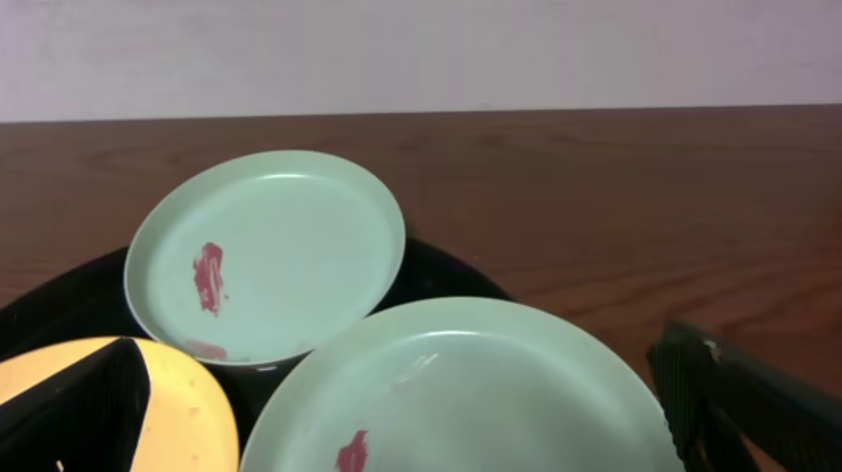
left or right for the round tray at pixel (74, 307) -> left
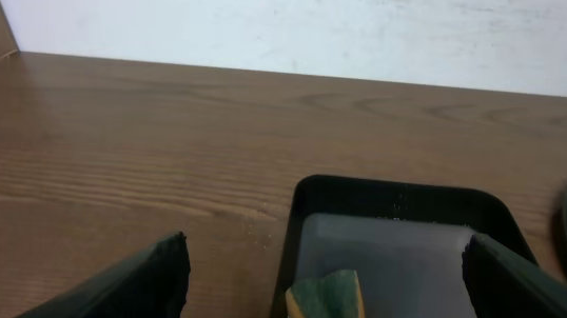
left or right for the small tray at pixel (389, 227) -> right
